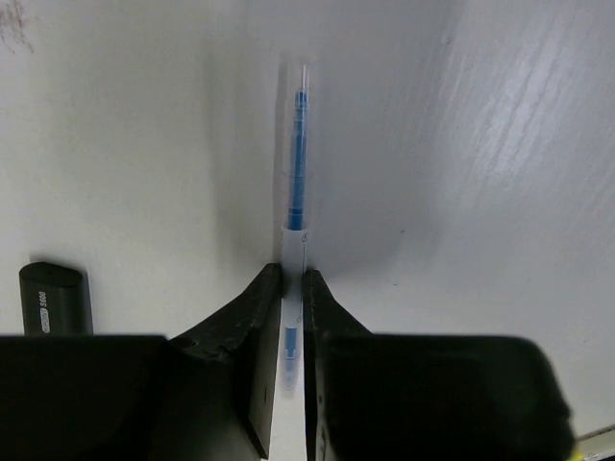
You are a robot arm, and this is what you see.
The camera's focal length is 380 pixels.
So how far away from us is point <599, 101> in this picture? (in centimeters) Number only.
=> 11
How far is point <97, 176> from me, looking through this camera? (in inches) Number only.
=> 5
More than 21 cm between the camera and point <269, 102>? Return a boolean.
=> false
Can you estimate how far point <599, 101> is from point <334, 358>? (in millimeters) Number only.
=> 118
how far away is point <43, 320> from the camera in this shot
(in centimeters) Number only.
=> 16
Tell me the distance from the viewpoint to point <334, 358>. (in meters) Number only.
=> 0.04
